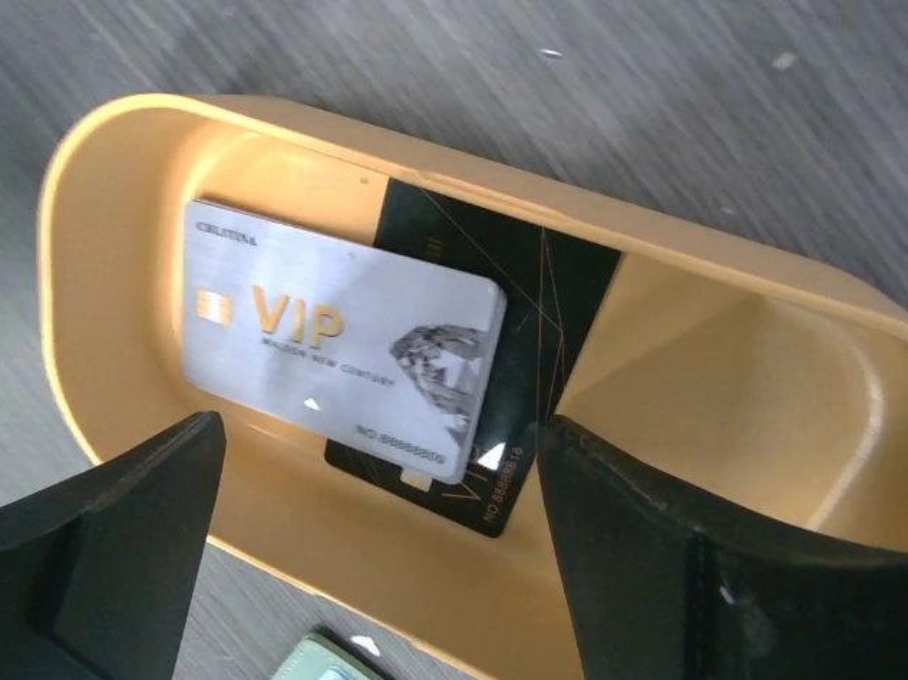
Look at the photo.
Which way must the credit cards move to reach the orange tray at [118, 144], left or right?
left

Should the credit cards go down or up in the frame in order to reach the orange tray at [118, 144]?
up

